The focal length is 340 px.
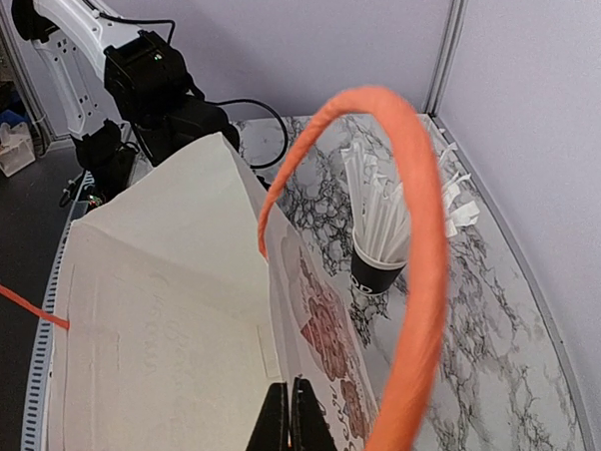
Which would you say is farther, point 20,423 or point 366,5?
point 366,5

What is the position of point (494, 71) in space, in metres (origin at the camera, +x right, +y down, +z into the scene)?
(0.404, -0.316, 0.587)

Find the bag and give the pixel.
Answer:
(173, 316)

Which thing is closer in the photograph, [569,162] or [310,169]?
[569,162]

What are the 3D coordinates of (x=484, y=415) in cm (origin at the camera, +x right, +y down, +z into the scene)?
(25.7, 26.1, 38.0)

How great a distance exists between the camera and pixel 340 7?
0.64 m

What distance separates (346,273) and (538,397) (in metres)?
0.37

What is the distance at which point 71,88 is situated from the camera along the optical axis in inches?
16.53

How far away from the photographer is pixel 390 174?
0.67m

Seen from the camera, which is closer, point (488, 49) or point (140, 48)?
point (140, 48)

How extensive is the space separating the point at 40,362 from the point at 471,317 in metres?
0.67

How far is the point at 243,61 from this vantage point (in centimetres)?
70.3

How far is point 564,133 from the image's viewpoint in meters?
0.44

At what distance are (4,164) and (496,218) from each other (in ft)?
3.70

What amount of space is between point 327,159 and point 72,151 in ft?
2.01

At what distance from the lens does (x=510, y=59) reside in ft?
1.74

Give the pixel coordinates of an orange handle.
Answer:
(418, 235)

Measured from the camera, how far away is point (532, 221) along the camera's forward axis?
1.766ft

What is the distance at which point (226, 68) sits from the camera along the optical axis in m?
0.71
